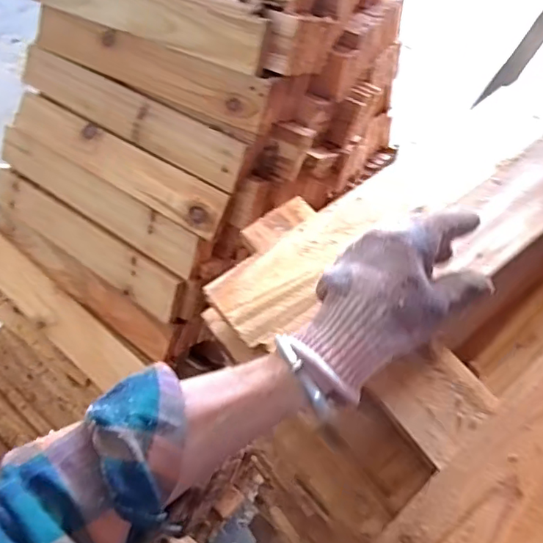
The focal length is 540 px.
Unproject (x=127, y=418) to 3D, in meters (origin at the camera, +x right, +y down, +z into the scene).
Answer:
(-0.078, 0.079, 0.301)

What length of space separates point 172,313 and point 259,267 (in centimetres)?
39.0

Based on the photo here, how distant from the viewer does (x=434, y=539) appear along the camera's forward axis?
358 mm

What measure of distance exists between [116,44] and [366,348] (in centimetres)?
66.8

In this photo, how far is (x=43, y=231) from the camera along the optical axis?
0.963 meters

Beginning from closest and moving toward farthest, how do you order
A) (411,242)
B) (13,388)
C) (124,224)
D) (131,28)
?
(411,242) → (131,28) → (124,224) → (13,388)

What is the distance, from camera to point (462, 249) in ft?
1.566

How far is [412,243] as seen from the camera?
34.1cm

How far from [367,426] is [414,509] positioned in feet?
0.243

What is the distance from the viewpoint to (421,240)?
1.128 ft

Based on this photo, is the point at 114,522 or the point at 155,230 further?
the point at 155,230

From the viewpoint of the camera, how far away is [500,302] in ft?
1.616

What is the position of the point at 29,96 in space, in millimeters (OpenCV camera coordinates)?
(-418, -302, 911)

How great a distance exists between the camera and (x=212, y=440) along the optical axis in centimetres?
32.4

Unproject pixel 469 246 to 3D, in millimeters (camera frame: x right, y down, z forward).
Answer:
(174, -23, 481)

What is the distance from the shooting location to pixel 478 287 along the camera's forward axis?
0.360 metres

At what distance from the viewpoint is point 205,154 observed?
2.458 ft

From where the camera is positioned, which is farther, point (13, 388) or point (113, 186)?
point (13, 388)

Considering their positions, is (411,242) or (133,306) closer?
(411,242)

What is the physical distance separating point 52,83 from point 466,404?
31.47 inches

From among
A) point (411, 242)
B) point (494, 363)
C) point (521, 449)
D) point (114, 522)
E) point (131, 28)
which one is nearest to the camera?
point (114, 522)

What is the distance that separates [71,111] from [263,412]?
712 millimetres

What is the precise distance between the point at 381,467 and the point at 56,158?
742 millimetres
